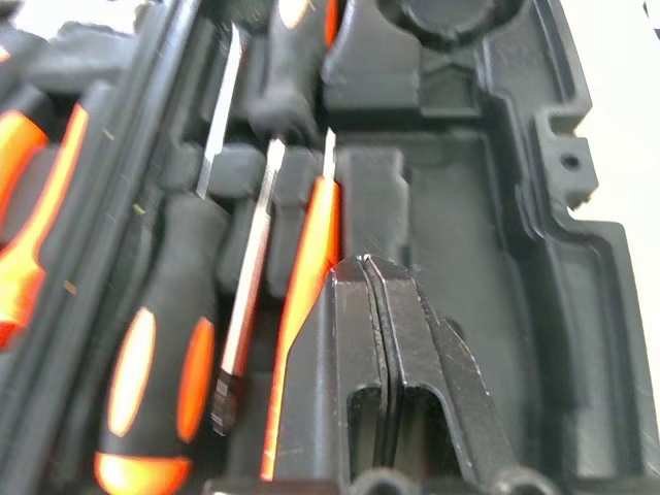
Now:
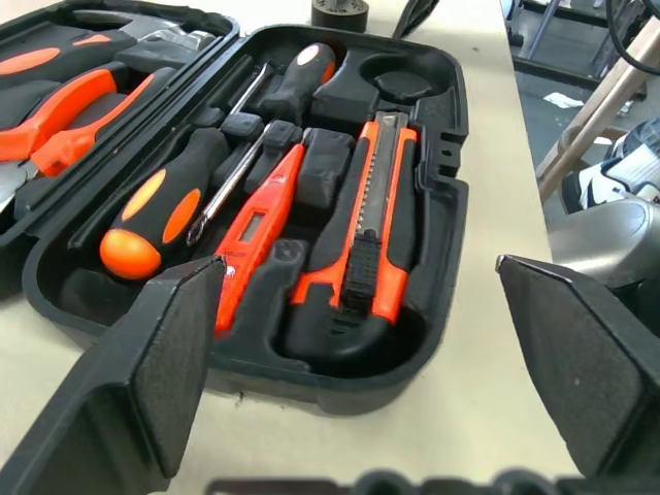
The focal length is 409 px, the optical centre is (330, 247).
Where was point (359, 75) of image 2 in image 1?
[379, 14]
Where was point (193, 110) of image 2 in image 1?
[157, 161]
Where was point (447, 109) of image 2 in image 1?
[535, 51]
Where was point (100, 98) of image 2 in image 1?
[28, 167]
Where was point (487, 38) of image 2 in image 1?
out of view
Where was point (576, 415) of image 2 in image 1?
on the gripper
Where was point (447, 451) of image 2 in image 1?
out of view
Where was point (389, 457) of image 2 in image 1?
out of view
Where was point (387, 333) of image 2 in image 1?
out of view
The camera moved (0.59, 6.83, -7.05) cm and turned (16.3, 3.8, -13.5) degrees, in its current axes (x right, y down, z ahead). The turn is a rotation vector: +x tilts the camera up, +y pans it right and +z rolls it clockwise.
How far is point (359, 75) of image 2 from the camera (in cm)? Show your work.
Same point in image 1: (379, 14)
Lens distortion: small
Corrected for the turn = (379, 14) rotated by (-16.3, -3.8, 13.5) degrees = (382, 162)
Shift in y = 162 - 75 = 87 px
Pixels from centre = 162 - 247 = -85 px
Depth = (focal length · move down - pixels from centre · move ahead) / shift = (409 · 6.83 - (-85) · (-7.05)) / 87 = (2793.47 - 599.25) / 87 = 2194.22 / 87 = 25.2 cm
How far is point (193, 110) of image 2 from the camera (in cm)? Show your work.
Same point in image 1: (157, 161)
Lens distortion: small
Corrected for the turn = (157, 161) rotated by (-16.3, -3.8, 13.5) degrees = (142, 236)
Shift in y = 236 - 110 = 126 px
Pixels from centre = 236 - 247 = -11 px
Depth = (focal length · move down - pixels from centre · move ahead) / shift = (409 · 6.83 - (-11) · (-7.05)) / 126 = (2793.47 - 77.55) / 126 = 2715.92 / 126 = 21.6 cm
